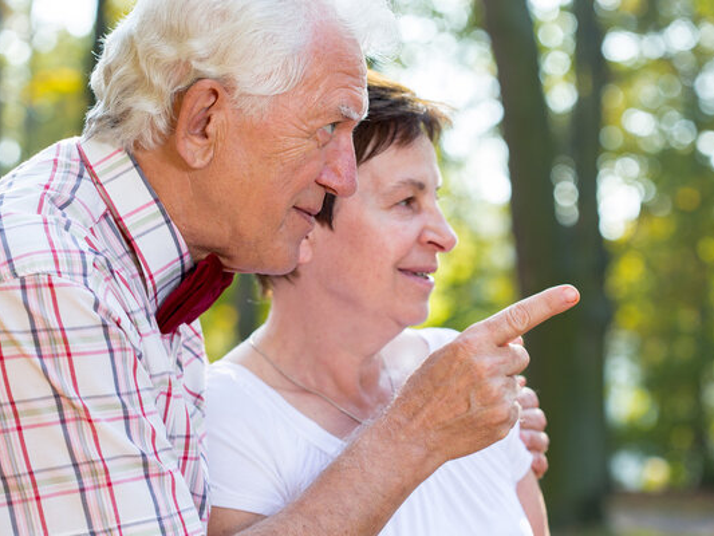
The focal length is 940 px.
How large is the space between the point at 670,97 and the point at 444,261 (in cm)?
679

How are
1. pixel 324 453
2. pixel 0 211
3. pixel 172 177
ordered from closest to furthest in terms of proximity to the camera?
pixel 0 211 → pixel 172 177 → pixel 324 453

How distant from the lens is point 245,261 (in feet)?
6.63

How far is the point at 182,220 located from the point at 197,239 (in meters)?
0.05

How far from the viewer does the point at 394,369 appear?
2793 mm

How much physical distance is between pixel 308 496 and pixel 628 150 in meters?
17.0

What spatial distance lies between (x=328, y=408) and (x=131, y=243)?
91cm

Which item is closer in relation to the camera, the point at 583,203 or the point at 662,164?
the point at 583,203

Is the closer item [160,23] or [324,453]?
[160,23]

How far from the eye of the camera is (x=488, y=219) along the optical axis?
78.6 feet

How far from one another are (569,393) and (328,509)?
8.45 metres

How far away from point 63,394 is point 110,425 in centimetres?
9

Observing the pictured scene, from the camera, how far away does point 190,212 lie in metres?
1.91

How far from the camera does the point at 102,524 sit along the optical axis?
4.94 feet

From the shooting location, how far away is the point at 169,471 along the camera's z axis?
1.57 m

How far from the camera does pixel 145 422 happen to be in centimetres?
157

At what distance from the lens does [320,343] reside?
2582mm

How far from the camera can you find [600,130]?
40.1 ft

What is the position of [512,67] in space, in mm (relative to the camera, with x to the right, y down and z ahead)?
(1527, -1968, 9263)

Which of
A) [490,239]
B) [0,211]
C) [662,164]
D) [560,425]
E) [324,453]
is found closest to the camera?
[0,211]

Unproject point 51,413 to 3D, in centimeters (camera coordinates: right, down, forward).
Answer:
(-49, 23, 150)

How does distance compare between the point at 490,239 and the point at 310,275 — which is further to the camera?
the point at 490,239

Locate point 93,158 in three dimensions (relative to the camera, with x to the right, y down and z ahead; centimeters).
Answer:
(-52, -21, 185)
